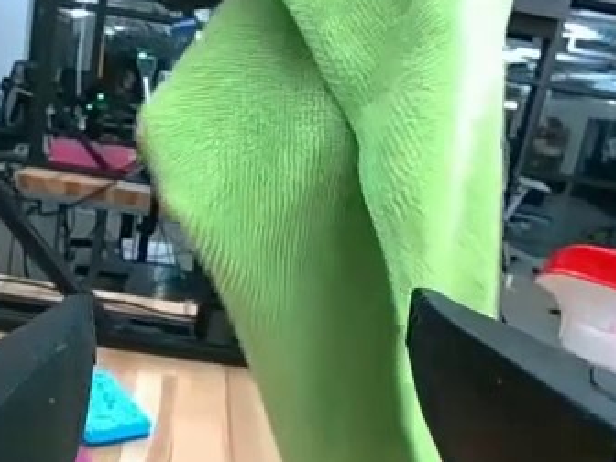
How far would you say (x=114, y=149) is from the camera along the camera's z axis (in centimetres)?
182.1

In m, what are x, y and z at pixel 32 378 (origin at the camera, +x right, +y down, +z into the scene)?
(-0.035, 0.019, 0.071)

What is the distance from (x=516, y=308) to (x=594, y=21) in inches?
102.15

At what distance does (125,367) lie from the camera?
2.114 feet

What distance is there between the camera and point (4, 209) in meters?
0.632

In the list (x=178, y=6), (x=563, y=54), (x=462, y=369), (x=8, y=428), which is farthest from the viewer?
(x=563, y=54)

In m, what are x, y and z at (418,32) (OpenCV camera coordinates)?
(0.024, -0.044, 0.138)

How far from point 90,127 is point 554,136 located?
432.2 cm

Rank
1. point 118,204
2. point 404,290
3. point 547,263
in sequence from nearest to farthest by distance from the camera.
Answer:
point 404,290 → point 547,263 → point 118,204

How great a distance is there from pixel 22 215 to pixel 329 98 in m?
0.602

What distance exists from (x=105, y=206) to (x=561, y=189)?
4536 millimetres

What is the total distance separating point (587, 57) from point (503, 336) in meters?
5.678

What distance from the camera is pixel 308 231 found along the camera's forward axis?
0.135 meters

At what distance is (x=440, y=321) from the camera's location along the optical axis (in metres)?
0.098

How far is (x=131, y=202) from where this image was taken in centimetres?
163.3

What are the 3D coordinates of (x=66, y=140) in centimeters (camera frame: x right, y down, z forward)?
(-78.2, -29.7, 184.0)

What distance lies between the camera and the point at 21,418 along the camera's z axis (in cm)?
6.8

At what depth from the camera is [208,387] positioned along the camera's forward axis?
650mm

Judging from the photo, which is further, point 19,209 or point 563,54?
point 563,54

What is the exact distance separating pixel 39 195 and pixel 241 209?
165.0 cm

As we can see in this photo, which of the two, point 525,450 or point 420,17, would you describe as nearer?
point 525,450

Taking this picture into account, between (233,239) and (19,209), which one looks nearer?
(233,239)

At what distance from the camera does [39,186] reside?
1597 mm
